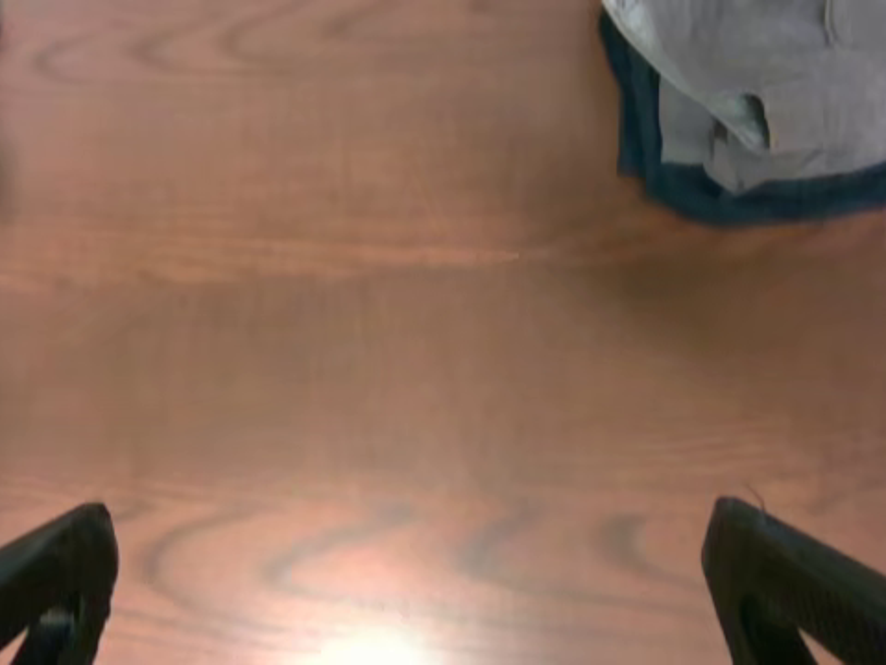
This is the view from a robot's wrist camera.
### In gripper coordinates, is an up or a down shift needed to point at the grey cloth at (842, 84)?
up

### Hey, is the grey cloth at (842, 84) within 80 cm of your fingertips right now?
yes

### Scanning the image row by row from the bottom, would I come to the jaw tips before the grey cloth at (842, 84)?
yes

